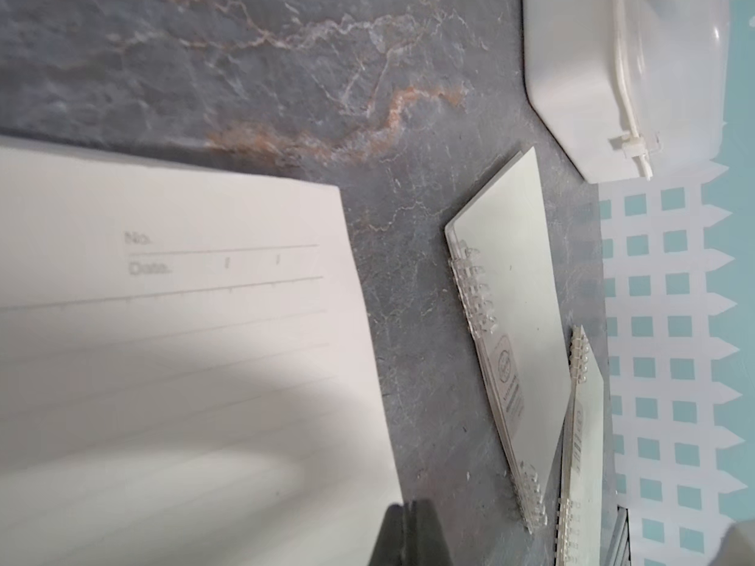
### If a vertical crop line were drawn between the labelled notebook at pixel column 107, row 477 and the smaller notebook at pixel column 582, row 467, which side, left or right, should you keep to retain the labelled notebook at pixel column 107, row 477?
left

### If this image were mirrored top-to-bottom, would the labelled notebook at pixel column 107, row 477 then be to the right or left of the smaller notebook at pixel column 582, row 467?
left

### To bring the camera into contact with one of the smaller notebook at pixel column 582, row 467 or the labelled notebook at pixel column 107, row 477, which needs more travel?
the smaller notebook

